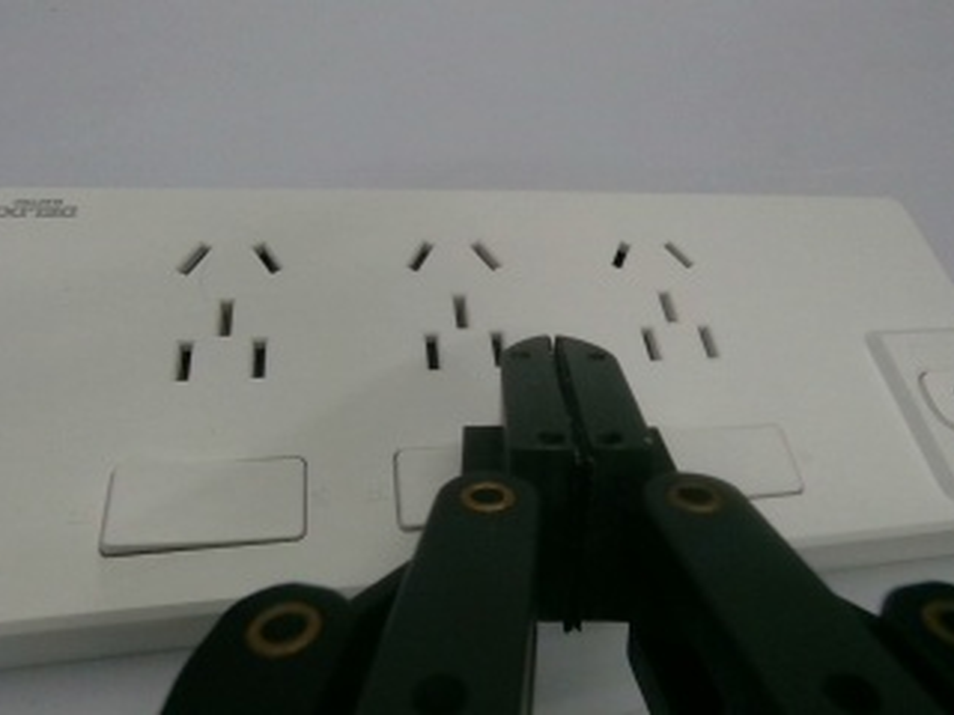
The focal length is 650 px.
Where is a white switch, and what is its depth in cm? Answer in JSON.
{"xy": [186, 504], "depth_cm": 9.8}
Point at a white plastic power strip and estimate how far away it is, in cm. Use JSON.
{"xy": [207, 373], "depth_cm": 11.2}
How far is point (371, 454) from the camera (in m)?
0.108
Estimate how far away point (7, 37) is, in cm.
18.7
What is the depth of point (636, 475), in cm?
7.8
